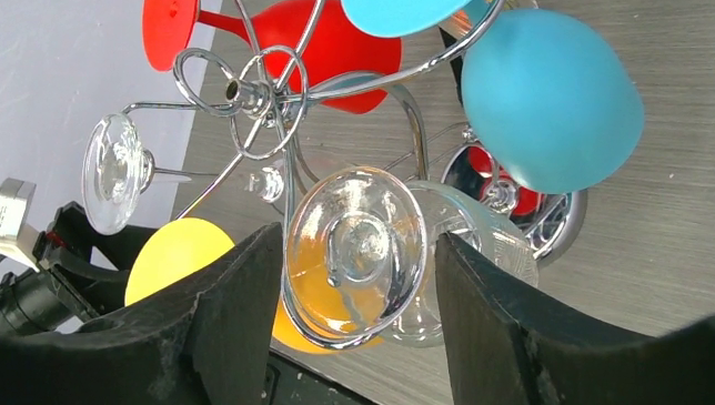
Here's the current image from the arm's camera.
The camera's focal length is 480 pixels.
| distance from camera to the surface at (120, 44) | 31.7 inches |
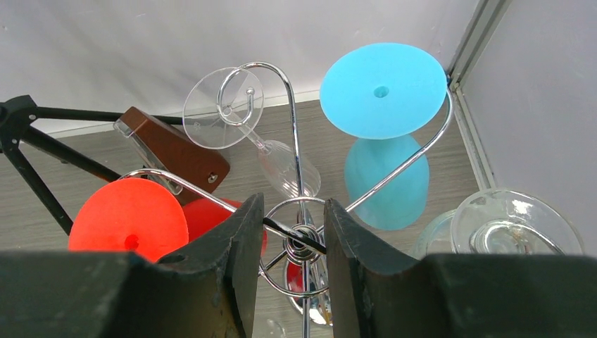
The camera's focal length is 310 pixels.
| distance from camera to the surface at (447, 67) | 23.6 inches |
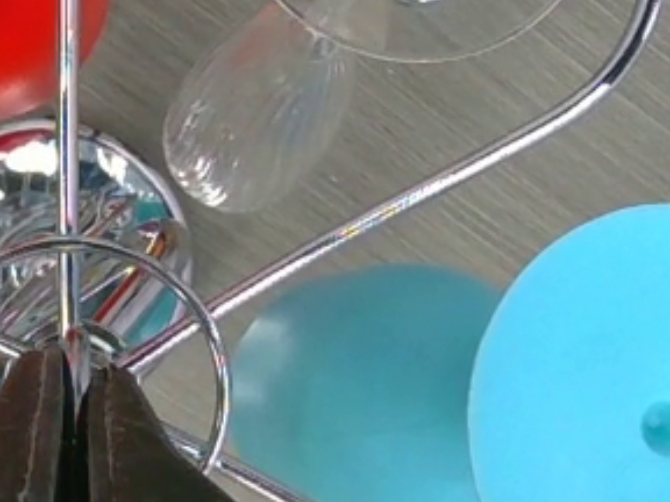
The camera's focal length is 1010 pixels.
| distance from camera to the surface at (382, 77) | 21.6 inches |
